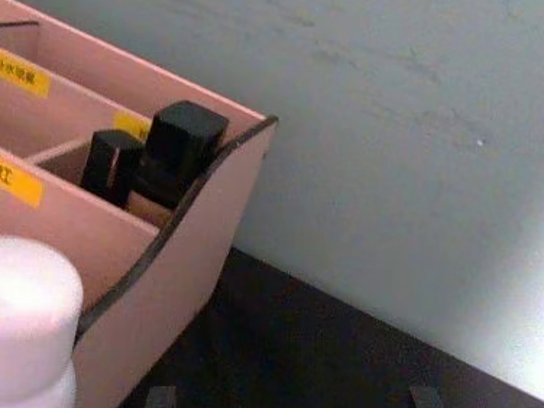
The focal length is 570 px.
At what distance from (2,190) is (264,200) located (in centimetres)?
23.0

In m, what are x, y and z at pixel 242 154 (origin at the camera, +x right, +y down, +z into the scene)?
(-0.015, -0.025, 0.291)

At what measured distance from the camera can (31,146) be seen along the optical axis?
0.327 metres

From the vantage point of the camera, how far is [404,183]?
0.422 metres

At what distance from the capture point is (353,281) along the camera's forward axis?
46.1 centimetres

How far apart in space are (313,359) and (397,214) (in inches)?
5.11

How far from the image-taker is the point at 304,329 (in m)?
0.399

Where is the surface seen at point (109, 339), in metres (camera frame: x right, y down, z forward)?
(-0.065, 0.054, 0.225)

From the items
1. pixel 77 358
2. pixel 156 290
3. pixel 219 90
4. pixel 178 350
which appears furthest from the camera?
pixel 219 90

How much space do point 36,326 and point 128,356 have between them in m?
0.145

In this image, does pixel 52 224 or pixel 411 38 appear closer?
pixel 52 224

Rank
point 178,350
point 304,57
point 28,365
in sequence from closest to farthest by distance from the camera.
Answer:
point 28,365 < point 178,350 < point 304,57

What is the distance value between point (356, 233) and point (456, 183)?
0.084 meters

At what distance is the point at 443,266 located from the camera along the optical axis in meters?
0.435

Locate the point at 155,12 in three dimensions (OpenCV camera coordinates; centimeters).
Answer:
(-8.8, -14.5, 43.5)

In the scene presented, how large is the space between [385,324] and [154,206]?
0.244 m

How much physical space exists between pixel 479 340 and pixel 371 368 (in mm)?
112

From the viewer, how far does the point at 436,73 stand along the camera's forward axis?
0.391 m

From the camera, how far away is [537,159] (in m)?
0.390

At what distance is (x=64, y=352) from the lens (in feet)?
0.455

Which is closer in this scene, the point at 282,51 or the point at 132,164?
the point at 132,164

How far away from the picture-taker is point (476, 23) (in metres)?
0.373

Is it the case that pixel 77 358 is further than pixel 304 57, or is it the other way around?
pixel 304 57
